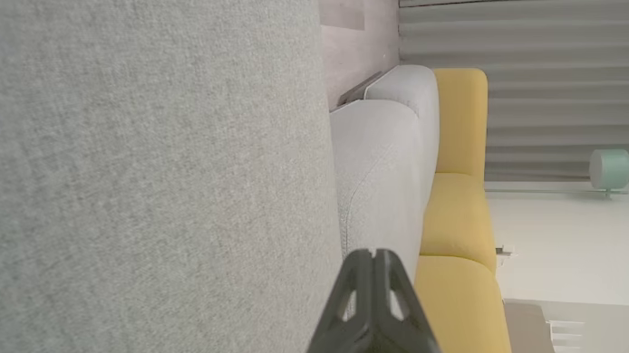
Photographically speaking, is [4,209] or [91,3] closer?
[4,209]

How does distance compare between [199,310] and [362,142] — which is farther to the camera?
[362,142]

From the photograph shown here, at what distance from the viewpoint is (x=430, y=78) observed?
95.22 inches

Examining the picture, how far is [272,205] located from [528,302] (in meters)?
1.979

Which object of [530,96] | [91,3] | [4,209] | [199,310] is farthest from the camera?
[530,96]

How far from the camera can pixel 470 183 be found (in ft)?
8.525

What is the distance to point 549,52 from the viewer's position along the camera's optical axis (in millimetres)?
3225

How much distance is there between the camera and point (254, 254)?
0.227m

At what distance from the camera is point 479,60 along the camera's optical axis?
3.388 metres

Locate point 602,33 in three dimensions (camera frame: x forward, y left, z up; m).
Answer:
(3.091, -2.077, 1.052)

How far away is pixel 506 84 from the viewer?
11.065 feet

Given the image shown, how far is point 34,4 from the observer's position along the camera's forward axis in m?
0.125

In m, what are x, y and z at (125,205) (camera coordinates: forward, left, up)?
(0.150, 0.060, -0.010)

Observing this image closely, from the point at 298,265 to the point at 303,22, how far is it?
0.166 meters

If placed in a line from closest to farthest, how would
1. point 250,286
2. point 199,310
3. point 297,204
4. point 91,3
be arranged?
point 91,3 → point 199,310 → point 250,286 → point 297,204

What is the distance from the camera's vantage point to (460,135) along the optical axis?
109.49 inches

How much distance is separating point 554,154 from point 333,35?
2.499 m

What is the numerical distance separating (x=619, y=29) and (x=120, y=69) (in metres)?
3.813

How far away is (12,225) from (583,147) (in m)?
3.880

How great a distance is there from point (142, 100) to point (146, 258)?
0.053 meters

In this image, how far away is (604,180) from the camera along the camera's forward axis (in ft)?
9.430

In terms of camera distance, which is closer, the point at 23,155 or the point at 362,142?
the point at 23,155

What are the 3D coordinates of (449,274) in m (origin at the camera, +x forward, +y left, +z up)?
(1.567, -0.498, -0.361)
